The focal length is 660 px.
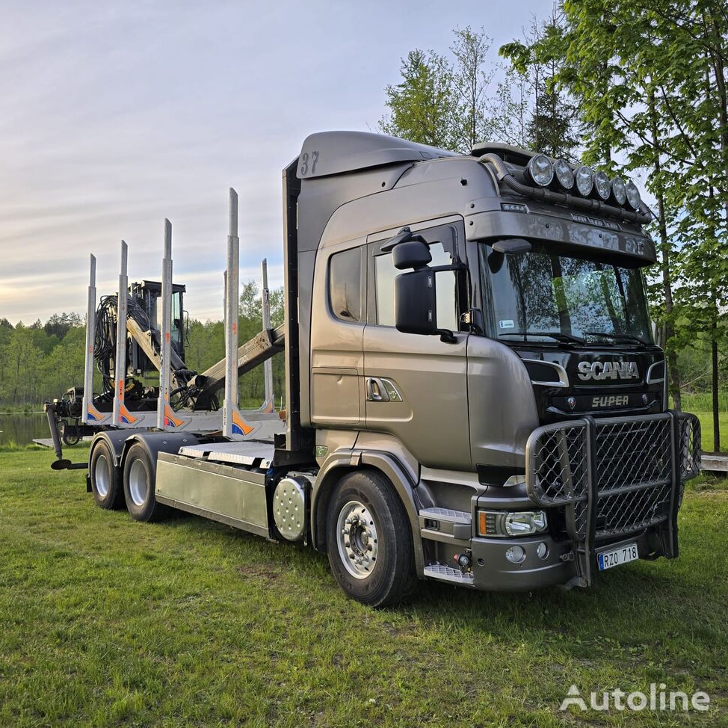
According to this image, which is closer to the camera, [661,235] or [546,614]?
[546,614]

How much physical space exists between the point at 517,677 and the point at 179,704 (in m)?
1.88

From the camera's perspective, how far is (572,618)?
4.72m

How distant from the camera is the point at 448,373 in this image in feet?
14.7

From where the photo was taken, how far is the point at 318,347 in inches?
221

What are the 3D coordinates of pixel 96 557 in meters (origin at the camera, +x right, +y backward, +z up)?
(-2.58, -6.37, -1.87)

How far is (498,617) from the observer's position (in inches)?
186

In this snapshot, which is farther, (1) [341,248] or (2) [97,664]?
(1) [341,248]

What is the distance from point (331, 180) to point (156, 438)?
4.24 metres

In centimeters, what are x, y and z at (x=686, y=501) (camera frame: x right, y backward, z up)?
(437, -896, -187)

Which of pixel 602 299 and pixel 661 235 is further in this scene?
pixel 661 235

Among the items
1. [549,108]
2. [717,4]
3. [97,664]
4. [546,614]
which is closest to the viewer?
[97,664]

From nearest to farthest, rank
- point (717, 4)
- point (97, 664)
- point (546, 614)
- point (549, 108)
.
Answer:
point (97, 664) < point (546, 614) < point (717, 4) < point (549, 108)

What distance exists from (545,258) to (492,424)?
131cm

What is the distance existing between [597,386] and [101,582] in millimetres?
4268

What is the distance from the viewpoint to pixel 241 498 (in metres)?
6.36

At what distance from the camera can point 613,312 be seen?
5.07m

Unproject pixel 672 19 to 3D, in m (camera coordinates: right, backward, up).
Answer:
(4.77, -10.28, 5.34)

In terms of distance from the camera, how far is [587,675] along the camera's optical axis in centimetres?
382

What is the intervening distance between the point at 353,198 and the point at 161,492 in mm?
4348

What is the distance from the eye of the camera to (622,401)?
4748mm

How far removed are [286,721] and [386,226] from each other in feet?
11.4

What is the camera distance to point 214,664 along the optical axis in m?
3.93
